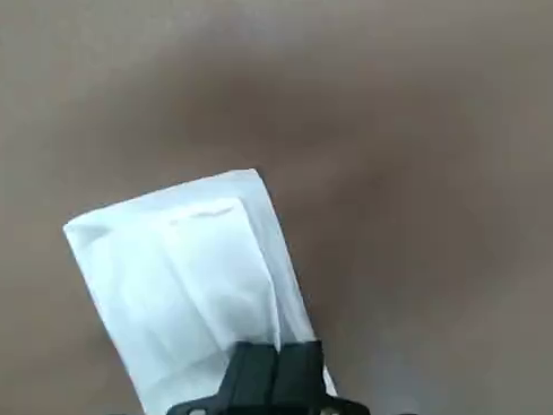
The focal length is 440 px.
- camera range to the spot at pixel 423,225: 14.9 centimeters.
- the white tissue at 192,281 range from camera: 15.9 centimeters.
- farther from lens, the spot at pixel 380,380 or the table at 484,122: The spot at pixel 380,380.
- deeper object, the spot at pixel 67,74 vs the spot at pixel 39,355: The spot at pixel 39,355.
- camera-to-spot at pixel 83,228 distance: 15.3 centimeters.
- the spot at pixel 216,275 z distance from camera: 15.8 centimeters.
